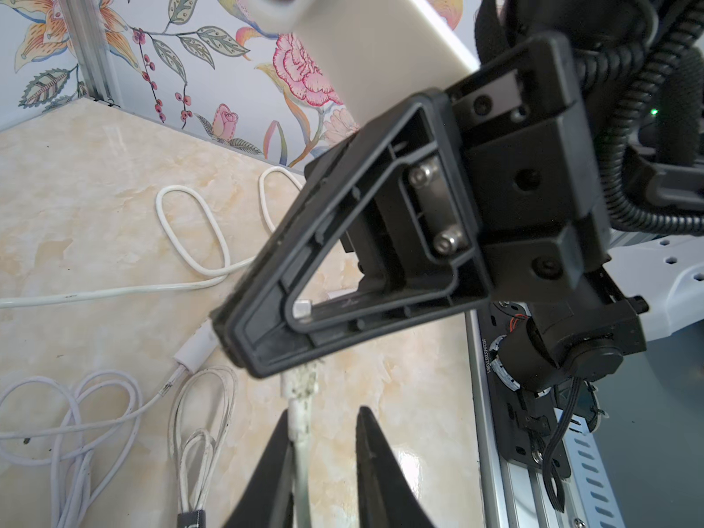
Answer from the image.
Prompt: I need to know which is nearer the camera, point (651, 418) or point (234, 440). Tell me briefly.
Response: Looks like point (234, 440).

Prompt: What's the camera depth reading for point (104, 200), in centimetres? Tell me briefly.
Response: About 36.3 centimetres from the camera.

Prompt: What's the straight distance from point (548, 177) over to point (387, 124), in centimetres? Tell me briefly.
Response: It's about 4.5 centimetres.

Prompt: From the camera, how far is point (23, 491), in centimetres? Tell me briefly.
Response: About 19.1 centimetres from the camera.

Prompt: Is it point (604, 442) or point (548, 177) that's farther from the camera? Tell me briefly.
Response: Point (604, 442).

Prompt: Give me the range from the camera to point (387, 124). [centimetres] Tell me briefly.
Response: Around 8.1 centimetres.

